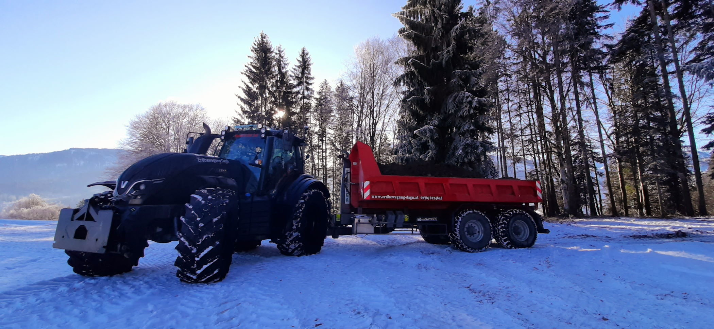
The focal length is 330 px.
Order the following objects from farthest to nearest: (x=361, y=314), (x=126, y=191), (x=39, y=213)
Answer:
(x=39, y=213) > (x=126, y=191) > (x=361, y=314)

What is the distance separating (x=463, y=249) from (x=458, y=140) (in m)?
9.61

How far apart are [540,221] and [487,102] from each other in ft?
31.9

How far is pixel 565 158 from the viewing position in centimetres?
1664

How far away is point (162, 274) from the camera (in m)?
4.47

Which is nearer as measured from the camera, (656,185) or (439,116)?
(439,116)

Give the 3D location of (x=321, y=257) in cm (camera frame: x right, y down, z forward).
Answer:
(-66, 173, 620)

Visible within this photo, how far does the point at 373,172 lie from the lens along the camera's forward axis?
21.2 feet

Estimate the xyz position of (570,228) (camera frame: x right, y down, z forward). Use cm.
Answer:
(713, 215, 1114)

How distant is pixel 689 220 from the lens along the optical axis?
1285cm

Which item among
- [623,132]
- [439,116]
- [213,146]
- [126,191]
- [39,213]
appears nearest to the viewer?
[126,191]

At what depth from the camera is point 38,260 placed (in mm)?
5656

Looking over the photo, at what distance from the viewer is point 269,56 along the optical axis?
2583 centimetres

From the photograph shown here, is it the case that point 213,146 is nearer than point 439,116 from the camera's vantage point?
Yes

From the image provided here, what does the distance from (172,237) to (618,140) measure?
2665cm

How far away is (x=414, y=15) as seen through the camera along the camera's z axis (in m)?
18.2

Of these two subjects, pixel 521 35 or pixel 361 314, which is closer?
pixel 361 314

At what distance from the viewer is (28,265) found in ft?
16.8

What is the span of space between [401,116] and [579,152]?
44.0ft

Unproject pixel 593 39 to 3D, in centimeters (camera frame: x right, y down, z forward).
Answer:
(1169, -615, 1648)

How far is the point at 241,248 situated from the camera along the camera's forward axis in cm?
668

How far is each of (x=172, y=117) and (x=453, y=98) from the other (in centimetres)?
2497

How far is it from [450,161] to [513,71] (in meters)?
5.75
